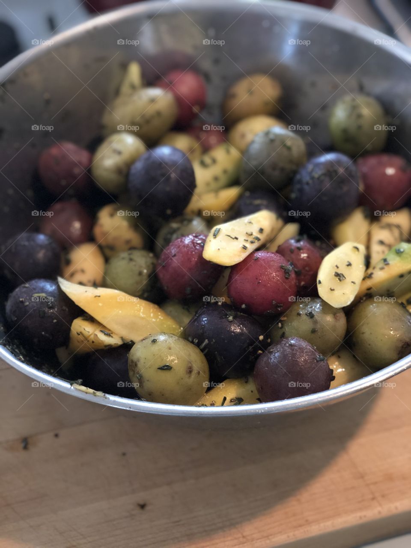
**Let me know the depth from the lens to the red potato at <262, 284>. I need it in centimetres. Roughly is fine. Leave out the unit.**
35

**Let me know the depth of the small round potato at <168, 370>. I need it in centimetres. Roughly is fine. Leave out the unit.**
33

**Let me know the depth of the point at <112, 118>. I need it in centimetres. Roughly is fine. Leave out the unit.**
45

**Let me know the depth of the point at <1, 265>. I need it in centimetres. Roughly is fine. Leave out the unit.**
39

